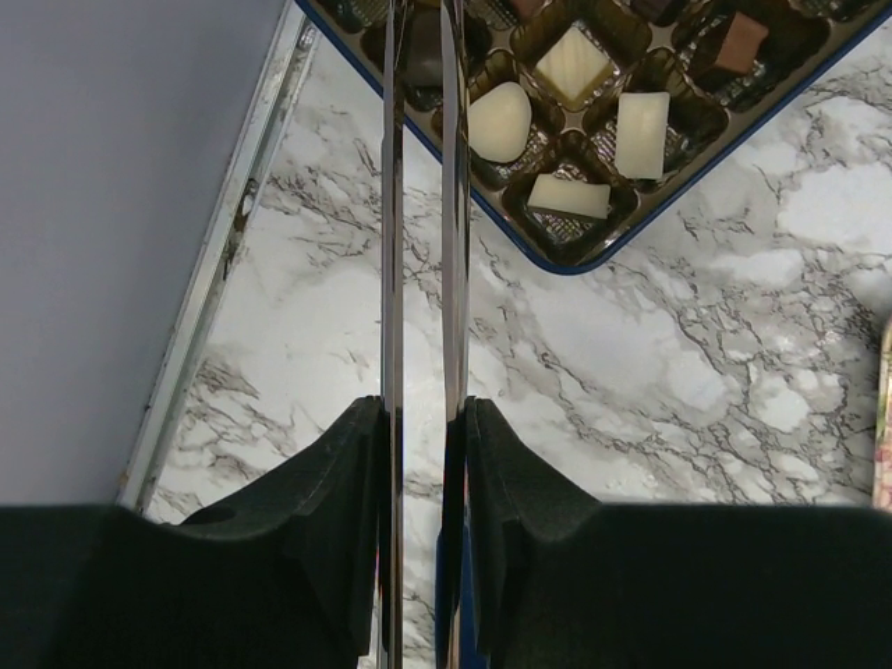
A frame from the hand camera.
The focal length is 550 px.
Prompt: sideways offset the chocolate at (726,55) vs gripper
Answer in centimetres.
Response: Right 11.4 centimetres

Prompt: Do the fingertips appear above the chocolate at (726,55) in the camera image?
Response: No

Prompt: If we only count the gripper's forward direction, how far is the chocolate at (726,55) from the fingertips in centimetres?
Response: About 13.9 centimetres

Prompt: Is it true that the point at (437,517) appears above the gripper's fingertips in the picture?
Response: No

